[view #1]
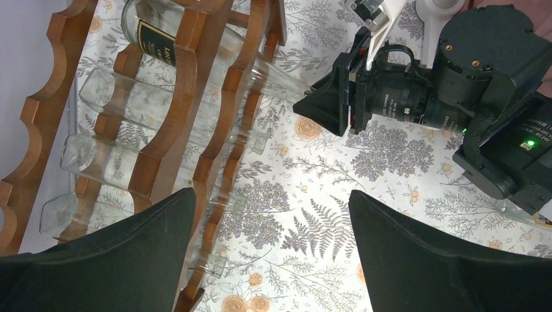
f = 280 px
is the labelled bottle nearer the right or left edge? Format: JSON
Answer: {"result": "left"}
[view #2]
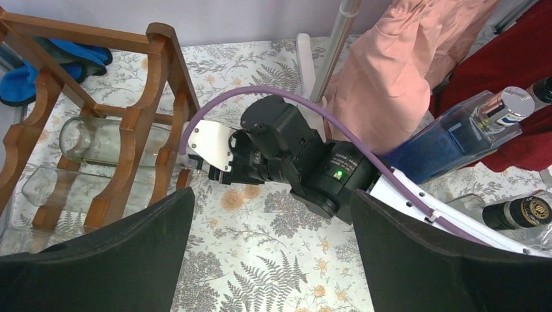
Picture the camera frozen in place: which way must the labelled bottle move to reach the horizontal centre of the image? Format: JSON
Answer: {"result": "left"}
